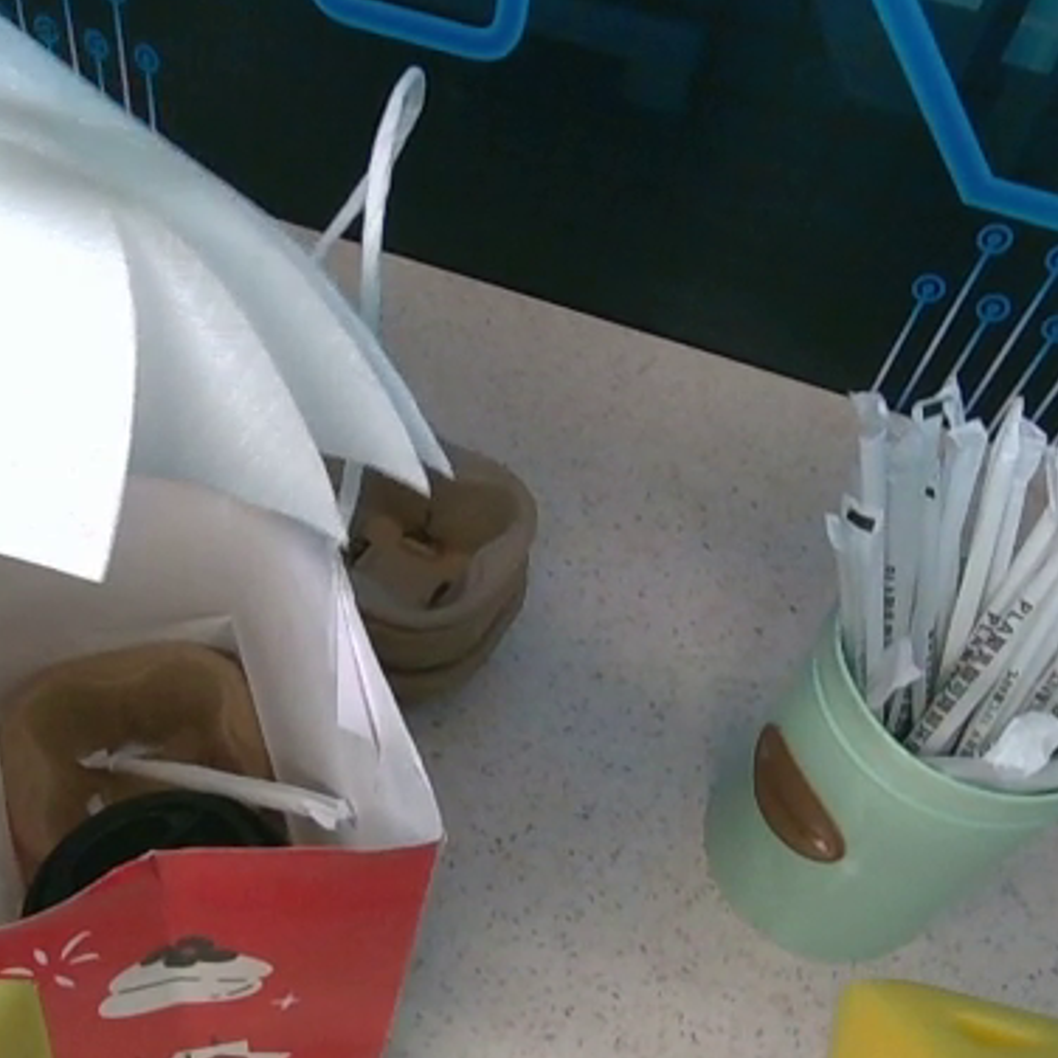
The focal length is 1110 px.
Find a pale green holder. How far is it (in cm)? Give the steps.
Pixel: (839, 839)
Endpoints: (757, 740), (968, 889)
Apparent span = √((968 − 757)² + (889 − 740)²) = 258 px
Actual span ≈ 9.3 cm
Distance from the camera = focal length × actual span ÷ apparent span = 1110 × 9.3 ÷ 258 = 40.0 cm
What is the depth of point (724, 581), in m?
0.60
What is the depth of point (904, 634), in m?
0.37
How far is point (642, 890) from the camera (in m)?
0.49
